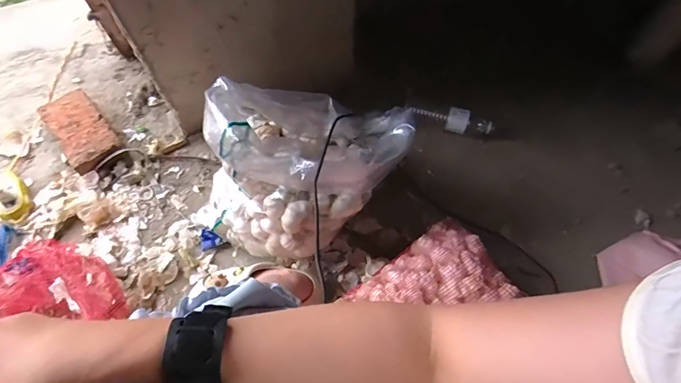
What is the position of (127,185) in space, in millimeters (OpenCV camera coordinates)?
(-480, -14, 847)

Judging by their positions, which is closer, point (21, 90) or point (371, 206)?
point (371, 206)

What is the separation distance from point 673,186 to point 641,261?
254 mm

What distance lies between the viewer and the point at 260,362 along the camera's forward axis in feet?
0.81

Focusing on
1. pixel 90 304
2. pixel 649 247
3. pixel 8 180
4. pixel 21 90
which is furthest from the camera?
pixel 21 90

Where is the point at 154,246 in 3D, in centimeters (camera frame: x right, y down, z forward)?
(-39.3, 11.7, 79.4)

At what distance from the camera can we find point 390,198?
2.676 ft

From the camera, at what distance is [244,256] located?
786mm

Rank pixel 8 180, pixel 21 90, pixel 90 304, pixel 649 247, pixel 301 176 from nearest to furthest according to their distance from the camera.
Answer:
pixel 301 176
pixel 90 304
pixel 649 247
pixel 8 180
pixel 21 90

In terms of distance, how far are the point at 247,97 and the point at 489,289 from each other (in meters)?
0.48

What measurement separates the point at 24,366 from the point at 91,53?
1074 mm

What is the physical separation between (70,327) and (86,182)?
2.397 ft

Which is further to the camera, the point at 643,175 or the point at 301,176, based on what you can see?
the point at 643,175

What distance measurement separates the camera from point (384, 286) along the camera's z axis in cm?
61.4

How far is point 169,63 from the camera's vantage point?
2.421 feet

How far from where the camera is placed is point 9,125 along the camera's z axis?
937 mm

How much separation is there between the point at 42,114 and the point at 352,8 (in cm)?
76.5

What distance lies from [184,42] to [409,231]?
0.59m

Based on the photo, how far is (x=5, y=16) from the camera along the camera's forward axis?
1.31m

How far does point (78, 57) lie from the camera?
1027mm

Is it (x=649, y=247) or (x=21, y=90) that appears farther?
(x=21, y=90)

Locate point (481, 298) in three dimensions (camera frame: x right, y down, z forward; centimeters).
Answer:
(21.4, 16.1, 56.8)

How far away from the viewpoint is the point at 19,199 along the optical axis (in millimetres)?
814
